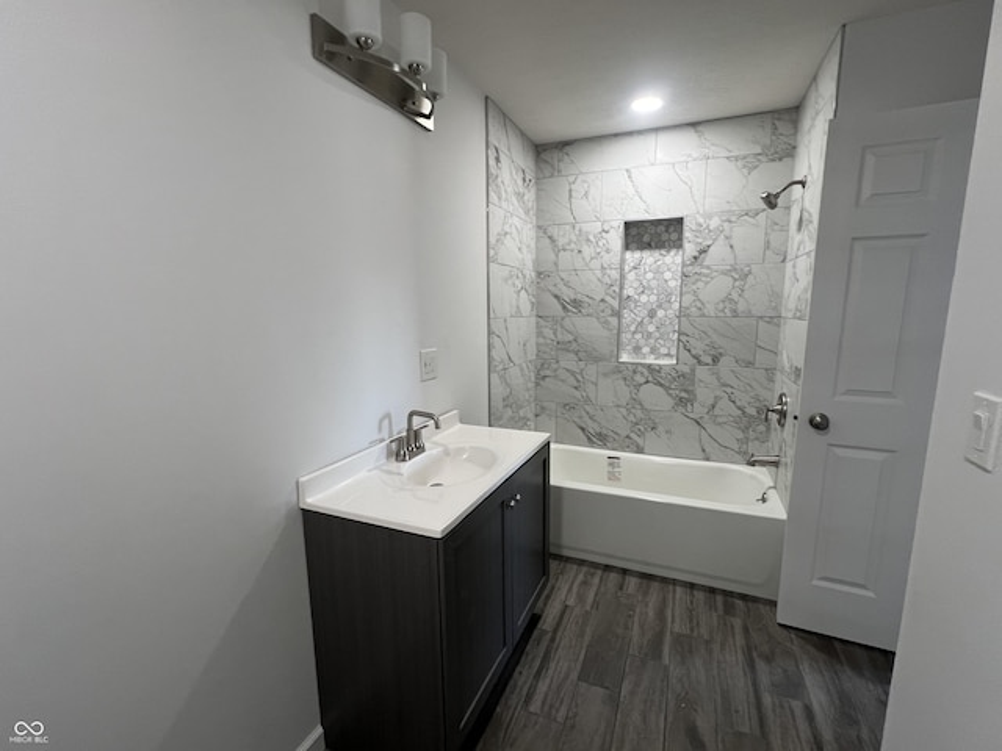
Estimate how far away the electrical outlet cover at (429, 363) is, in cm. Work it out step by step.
Endpoints: (428, 348), (429, 381)
Actual span ~ 14.2 cm
Span in pixels = sqrt((429 - 428)**2 + (381 - 348)**2) = 33 px
Focal length ~ 440 px
Distance from the camera = focal length * actual span / span in pixels = 440 * 14.2 / 33 = 189.3 cm
